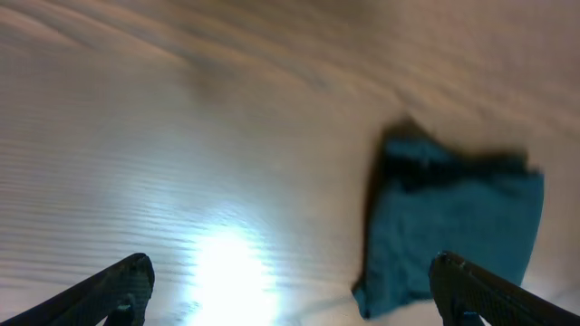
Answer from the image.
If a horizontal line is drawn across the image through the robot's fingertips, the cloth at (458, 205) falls above it.
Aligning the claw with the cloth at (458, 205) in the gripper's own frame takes 15.3 cm to the right and 8.0 cm down.
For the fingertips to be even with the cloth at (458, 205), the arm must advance 15.4 cm.
